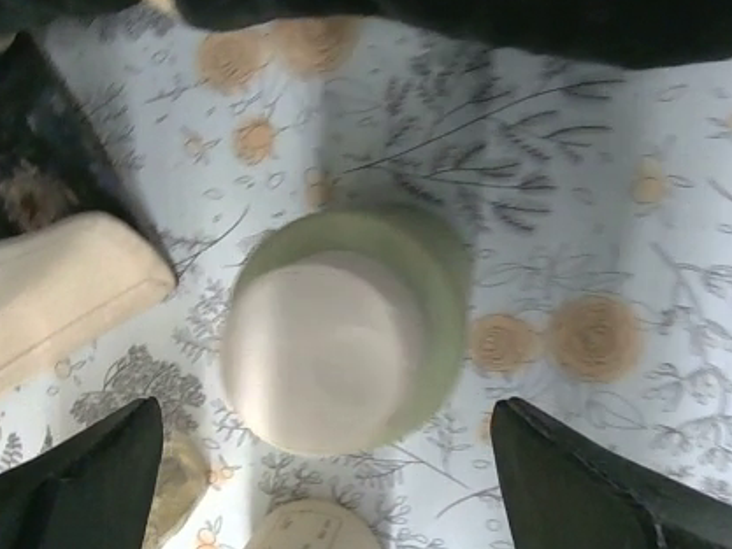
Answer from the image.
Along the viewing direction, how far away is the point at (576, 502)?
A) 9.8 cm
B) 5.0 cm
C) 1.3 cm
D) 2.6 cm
A
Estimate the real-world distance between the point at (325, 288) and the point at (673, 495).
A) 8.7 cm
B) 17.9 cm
A
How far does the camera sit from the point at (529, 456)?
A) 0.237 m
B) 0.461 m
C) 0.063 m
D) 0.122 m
D
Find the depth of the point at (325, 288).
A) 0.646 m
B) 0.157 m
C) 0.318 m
B
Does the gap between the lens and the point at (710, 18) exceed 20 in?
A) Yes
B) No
B
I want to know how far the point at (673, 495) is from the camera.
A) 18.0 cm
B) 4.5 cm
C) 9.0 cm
C
